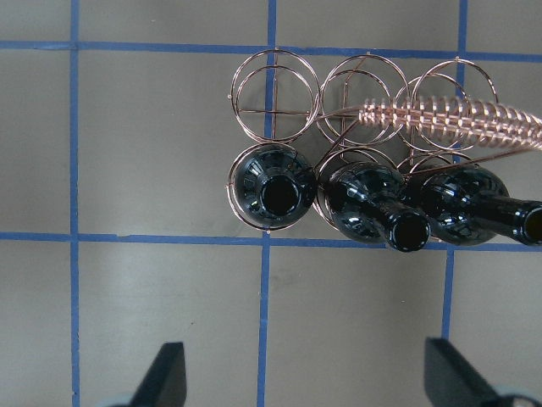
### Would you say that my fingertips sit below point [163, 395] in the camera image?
No.

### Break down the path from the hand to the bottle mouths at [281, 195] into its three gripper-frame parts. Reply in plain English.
Approximately 0.7 centimetres to the left, 5.6 centimetres up and 8.9 centimetres forward.

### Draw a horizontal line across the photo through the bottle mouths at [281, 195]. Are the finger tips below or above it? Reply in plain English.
The finger tips appear below the bottle mouths at [281, 195] in the photo.

